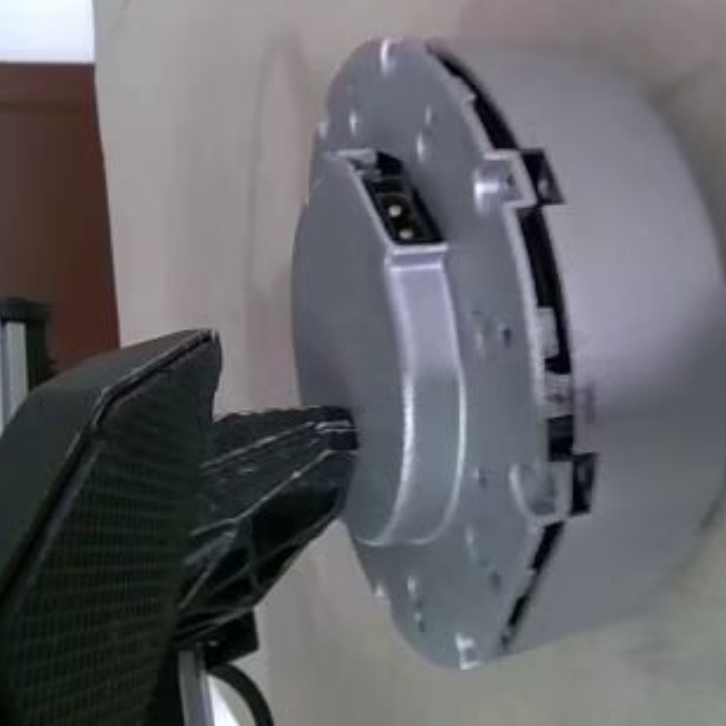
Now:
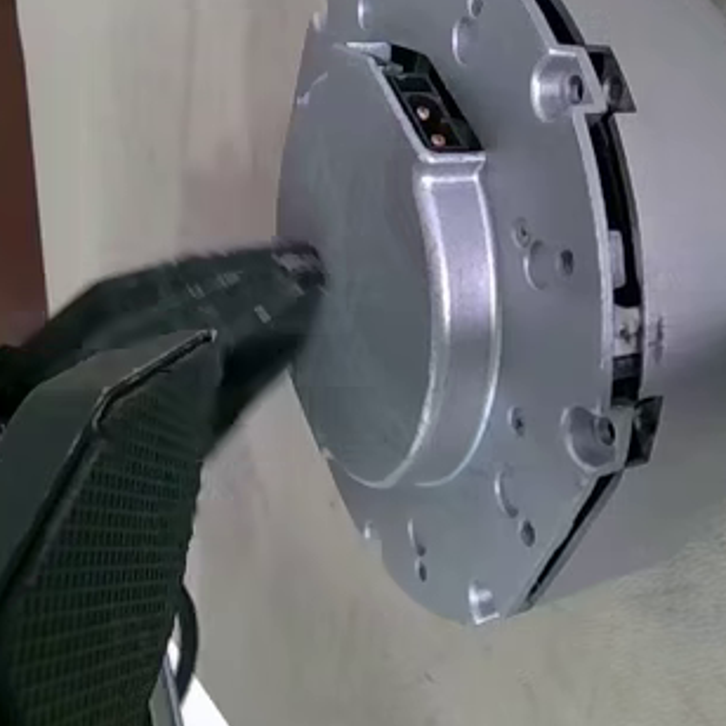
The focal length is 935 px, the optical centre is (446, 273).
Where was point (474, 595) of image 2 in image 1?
[461, 642]
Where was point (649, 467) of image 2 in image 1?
[594, 517]
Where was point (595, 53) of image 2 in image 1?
[529, 154]
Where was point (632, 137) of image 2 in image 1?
[560, 226]
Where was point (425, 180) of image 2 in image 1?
[394, 269]
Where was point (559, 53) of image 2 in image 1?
[495, 156]
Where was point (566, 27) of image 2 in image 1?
[506, 133]
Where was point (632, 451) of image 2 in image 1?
[576, 502]
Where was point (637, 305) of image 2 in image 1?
[568, 372]
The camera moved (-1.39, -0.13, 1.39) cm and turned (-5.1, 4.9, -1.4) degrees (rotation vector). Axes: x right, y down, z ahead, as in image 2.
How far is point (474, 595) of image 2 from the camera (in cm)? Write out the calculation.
Same point in image 1: (461, 642)
Lens distortion: small
Without the rotation = (461, 642) rotated by (5.1, -4.9, 1.4) degrees = (374, 549)
Shift in x = 374 - 474 = -100 px
Pixels from centre = 374 - 446 = -72 px
Depth = (focal length * move right - pixels from centre * move ahead) / shift = (935 * (-1.39) - (-72) * 1.39) / (-100) = (-1299.65 - (-100.08)) / (-100) = -1199.57 / (-100) = 12.0 cm
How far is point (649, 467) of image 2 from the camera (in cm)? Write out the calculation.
Same point in image 1: (594, 517)
Lens distortion: small
Without the rotation = (594, 517) rotated by (5.1, -4.9, 1.4) degrees = (506, 430)
Shift in x = 506 - 649 = -143 px
Pixels from centre = 506 - 446 = 60 px
Depth = (focal length * move right - pixels from centre * move ahead) / shift = (935 * (-1.39) - 60 * 1.39) / (-143) = (-1299.65 - 83.4) / (-143) = -1383.05 / (-143) = 9.7 cm
